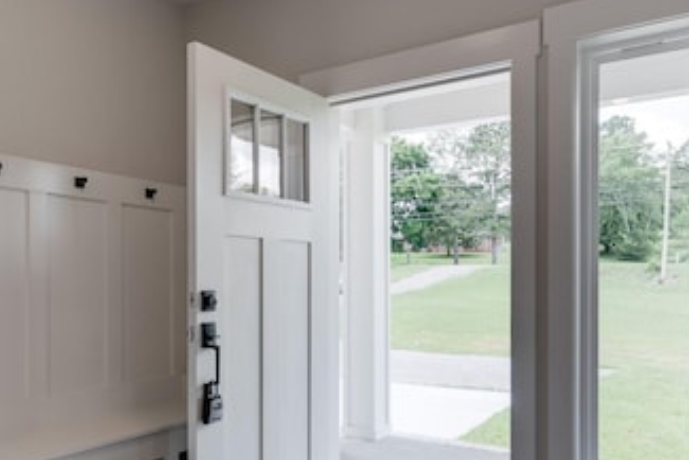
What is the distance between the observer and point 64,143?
281cm

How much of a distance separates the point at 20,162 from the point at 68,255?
46 centimetres

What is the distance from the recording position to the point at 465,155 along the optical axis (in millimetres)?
5718

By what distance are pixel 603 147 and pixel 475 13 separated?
76cm

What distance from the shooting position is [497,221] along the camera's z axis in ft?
17.6

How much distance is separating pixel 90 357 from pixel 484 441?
119 inches

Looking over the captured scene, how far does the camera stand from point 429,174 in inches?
229

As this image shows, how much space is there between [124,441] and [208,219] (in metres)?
1.00

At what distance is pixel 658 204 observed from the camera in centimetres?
251

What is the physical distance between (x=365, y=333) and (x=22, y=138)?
273 cm

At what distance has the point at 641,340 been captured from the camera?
248 centimetres

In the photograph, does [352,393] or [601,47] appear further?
[352,393]

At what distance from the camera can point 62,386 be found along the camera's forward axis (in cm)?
260

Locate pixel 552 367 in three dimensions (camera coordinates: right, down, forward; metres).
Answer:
(0.78, 0.53, 2.48)

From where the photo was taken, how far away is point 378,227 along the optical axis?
4680 mm

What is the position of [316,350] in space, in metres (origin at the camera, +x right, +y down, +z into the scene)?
(-0.14, 0.58, 2.94)

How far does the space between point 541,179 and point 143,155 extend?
1.97 m

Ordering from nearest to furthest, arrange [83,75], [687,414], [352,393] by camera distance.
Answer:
[687,414] → [83,75] → [352,393]

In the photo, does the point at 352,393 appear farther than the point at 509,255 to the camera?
Yes

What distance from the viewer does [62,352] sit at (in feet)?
8.60

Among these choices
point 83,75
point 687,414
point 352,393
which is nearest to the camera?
point 687,414

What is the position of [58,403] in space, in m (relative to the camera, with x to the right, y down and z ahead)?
(-1.25, 0.76, 2.57)
